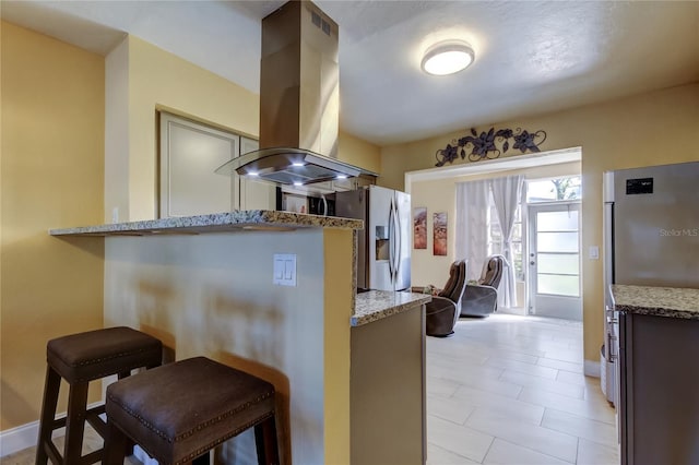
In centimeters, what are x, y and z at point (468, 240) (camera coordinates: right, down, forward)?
(220, 15, 597)

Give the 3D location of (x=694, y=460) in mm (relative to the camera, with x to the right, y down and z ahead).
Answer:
(1345, 889, 1253)

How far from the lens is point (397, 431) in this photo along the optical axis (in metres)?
1.42

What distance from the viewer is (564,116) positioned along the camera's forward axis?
3.22 m

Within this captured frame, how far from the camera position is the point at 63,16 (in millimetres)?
1896

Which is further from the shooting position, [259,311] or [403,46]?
[403,46]

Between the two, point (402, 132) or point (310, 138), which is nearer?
point (310, 138)

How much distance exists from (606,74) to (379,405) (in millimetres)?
3015

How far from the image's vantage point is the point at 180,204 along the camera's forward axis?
2.37 metres

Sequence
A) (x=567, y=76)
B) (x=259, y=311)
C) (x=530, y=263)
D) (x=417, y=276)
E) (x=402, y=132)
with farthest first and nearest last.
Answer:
1. (x=417, y=276)
2. (x=530, y=263)
3. (x=402, y=132)
4. (x=567, y=76)
5. (x=259, y=311)

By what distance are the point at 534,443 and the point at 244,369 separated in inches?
71.3

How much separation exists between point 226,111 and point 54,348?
1.97m

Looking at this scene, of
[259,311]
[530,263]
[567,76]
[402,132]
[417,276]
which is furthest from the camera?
[417,276]

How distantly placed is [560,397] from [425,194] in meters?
4.59

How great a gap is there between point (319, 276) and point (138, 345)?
3.32 feet

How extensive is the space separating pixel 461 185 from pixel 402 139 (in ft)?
7.87

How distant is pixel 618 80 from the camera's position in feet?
8.63

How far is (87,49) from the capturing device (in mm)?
2197

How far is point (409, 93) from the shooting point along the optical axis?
290cm

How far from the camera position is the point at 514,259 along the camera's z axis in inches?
219

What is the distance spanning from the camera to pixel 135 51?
6.91 feet

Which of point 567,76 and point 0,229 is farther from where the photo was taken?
point 567,76

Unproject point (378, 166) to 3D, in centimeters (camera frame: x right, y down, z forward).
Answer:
(41, -94, 455)
